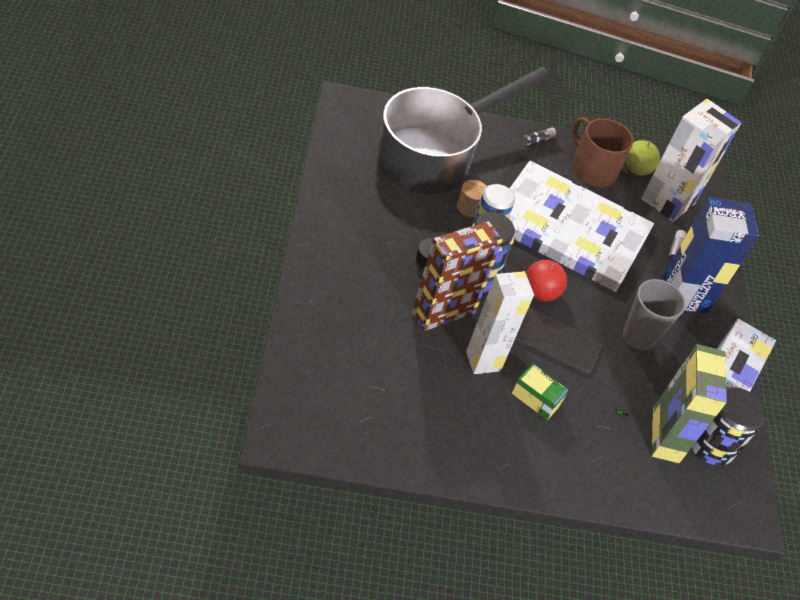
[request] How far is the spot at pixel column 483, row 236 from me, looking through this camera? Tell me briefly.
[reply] Somewhere near 1.49 m.
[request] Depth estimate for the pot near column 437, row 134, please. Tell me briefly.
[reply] Roughly 1.87 m from the viewpoint.
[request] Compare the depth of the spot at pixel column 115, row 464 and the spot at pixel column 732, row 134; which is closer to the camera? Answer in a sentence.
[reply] The spot at pixel column 732, row 134 is closer to the camera.
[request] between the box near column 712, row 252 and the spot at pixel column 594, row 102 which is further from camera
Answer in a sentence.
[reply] The spot at pixel column 594, row 102 sits farther back.
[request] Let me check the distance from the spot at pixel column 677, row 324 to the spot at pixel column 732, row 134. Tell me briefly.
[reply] Roughly 0.34 m.
